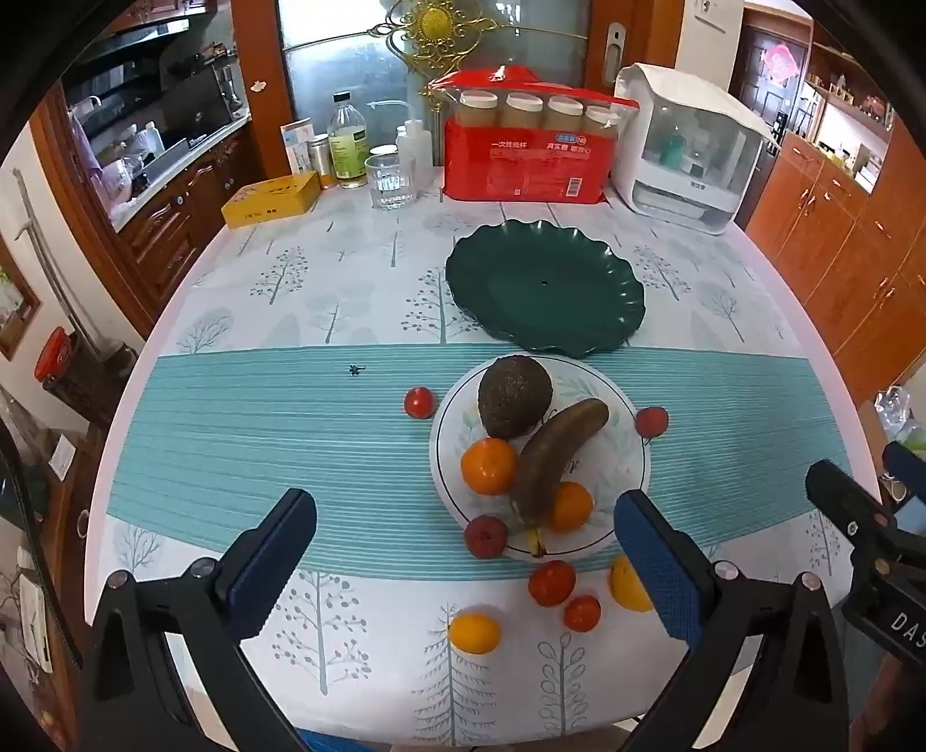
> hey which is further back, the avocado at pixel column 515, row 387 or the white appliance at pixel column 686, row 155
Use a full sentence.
Depth comparison of the avocado at pixel column 515, row 387 and the white appliance at pixel column 686, row 155: the farther is the white appliance.
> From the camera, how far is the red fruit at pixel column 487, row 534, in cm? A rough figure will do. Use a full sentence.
The depth of the red fruit at pixel column 487, row 534 is 24 cm.
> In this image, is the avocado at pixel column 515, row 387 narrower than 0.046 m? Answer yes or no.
no
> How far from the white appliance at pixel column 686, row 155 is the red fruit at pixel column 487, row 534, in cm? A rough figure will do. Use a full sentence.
Measured point to point, the red fruit at pixel column 487, row 534 and the white appliance at pixel column 686, row 155 are 67 cm apart.
